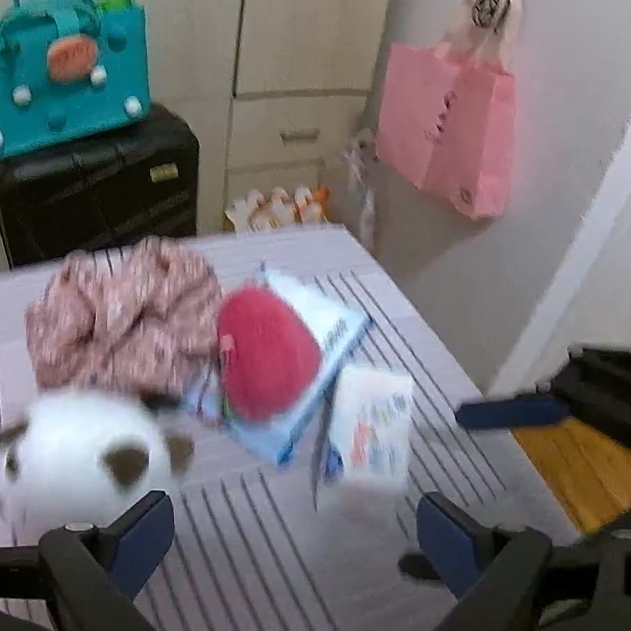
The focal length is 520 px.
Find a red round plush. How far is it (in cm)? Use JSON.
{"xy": [267, 349], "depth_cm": 24.1}
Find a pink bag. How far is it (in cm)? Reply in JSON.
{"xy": [446, 118], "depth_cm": 80.0}
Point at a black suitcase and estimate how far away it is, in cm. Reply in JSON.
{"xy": [103, 191], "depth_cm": 74.7}
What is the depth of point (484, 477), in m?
0.272
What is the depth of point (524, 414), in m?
0.225
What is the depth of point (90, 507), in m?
0.168
